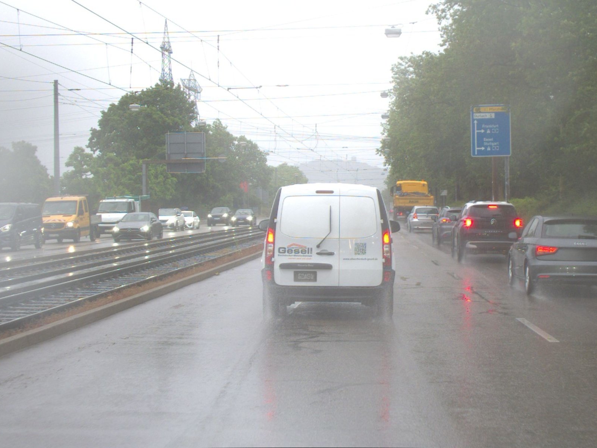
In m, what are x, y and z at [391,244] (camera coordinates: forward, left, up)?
(15.91, -1.16, -0.26)

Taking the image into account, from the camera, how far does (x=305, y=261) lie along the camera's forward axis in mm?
15951

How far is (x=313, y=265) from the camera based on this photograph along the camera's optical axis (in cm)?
1592

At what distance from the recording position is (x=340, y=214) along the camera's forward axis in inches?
628

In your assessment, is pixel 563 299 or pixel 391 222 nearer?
pixel 391 222

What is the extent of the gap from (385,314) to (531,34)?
44.8 metres

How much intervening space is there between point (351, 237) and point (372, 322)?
1.09m

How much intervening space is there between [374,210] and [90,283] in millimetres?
12564

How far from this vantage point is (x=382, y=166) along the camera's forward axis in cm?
1600

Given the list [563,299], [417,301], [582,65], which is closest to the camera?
[417,301]

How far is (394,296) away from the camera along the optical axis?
15.8 meters

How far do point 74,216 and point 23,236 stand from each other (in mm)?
11028

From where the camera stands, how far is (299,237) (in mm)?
15922

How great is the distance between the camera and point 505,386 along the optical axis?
10909 millimetres

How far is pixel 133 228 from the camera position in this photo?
2487 inches

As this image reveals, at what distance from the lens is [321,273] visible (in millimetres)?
15930

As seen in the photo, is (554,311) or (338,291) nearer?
(338,291)

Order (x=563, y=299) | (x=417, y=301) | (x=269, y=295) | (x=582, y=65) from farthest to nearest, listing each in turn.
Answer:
1. (x=582, y=65)
2. (x=563, y=299)
3. (x=417, y=301)
4. (x=269, y=295)

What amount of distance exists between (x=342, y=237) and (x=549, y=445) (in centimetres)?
770

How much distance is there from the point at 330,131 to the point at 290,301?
2.15 m

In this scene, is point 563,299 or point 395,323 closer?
point 395,323

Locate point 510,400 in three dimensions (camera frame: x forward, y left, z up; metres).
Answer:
(10.12, -1.68, -1.39)

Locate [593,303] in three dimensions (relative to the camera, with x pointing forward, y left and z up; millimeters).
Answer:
(20940, -4842, -1297)
